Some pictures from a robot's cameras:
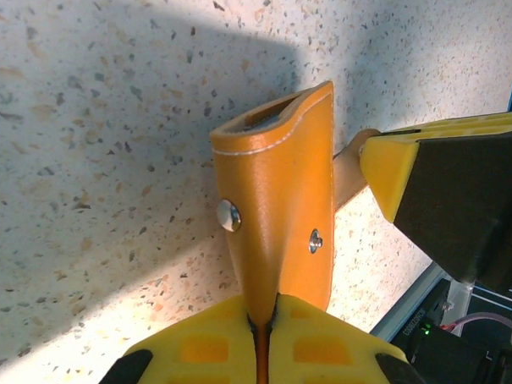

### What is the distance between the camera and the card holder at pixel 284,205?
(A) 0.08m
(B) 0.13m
A

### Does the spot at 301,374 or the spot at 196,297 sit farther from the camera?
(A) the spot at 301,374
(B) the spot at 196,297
B

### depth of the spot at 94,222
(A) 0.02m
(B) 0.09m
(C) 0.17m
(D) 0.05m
B

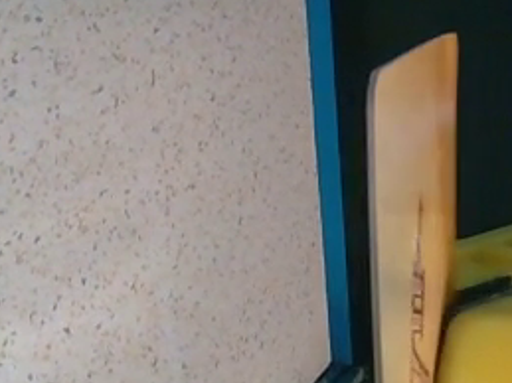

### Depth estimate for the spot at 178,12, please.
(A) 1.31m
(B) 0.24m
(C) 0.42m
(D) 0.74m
C

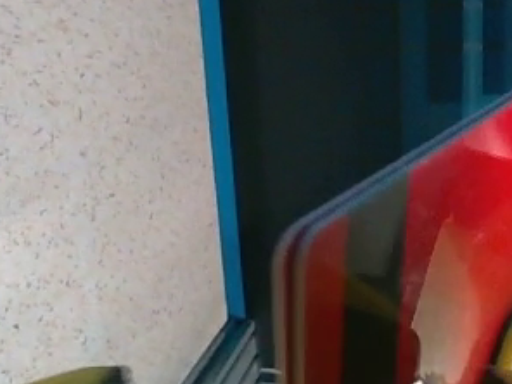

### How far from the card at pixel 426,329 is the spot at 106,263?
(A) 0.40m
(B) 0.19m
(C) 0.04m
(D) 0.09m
A

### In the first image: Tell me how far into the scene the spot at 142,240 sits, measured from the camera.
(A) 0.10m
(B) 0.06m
A

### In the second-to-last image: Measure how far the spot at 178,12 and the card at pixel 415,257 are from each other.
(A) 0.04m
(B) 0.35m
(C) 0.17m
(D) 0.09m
B

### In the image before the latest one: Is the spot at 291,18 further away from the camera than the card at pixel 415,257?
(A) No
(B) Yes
B

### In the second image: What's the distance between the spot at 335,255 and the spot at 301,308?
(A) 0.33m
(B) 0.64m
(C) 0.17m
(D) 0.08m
D

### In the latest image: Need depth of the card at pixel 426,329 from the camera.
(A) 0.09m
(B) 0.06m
A

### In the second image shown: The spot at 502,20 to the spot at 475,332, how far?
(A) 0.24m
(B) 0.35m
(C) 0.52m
C

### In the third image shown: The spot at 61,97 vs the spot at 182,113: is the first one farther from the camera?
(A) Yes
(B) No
B

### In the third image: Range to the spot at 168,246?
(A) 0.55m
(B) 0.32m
A

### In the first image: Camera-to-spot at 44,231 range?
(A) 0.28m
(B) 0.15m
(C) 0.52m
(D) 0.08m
D

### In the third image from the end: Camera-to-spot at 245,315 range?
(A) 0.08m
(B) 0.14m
A

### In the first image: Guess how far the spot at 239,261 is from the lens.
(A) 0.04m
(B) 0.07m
B

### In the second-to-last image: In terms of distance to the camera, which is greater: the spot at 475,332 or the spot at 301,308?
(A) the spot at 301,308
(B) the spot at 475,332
A

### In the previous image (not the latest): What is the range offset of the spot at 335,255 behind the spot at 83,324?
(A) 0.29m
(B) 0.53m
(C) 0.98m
A

